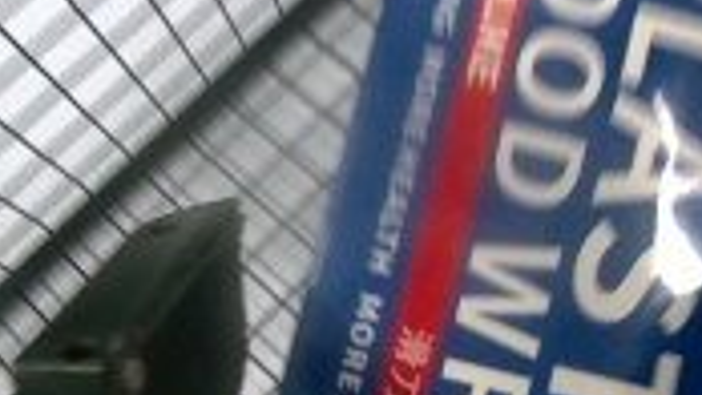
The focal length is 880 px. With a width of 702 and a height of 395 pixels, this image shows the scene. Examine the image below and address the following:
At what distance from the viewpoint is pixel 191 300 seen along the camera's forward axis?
3.31 inches

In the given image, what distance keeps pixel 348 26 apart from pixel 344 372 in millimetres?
138

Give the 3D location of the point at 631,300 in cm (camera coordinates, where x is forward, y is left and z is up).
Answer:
(9.3, -3.1, -1.1)

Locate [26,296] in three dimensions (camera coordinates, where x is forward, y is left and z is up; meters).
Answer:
(0.206, 0.074, -0.023)

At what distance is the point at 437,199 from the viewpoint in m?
0.095

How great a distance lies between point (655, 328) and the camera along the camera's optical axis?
9.2 cm

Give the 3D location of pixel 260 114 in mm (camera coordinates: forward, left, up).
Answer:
(213, 21, 20)

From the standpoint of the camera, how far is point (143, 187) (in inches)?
8.32

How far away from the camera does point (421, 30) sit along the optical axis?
0.099m

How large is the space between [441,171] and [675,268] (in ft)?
0.091

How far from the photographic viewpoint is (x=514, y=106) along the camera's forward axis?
9.7 centimetres

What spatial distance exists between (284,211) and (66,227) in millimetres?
52

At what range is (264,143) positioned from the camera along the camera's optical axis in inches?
8.28

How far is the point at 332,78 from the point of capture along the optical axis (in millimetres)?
213

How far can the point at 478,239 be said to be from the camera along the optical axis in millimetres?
95

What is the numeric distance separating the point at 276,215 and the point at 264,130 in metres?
0.022

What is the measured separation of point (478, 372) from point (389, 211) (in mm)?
20
